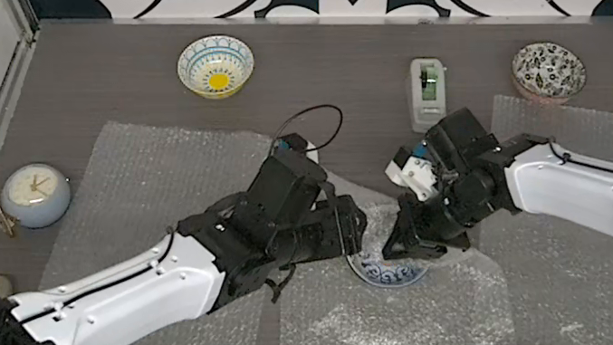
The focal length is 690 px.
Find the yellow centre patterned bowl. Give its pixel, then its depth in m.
(211, 66), 1.143 m
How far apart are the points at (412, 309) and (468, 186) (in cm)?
23.1
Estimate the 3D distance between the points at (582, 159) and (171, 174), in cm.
60.7
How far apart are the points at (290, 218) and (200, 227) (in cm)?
9.4
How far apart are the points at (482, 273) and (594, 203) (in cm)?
35.2
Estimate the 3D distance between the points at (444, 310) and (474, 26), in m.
0.552
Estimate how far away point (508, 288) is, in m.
0.905
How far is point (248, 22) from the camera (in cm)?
125.6
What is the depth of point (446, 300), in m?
0.902
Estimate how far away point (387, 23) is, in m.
1.272
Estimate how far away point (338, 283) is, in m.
0.913
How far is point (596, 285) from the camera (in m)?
0.916
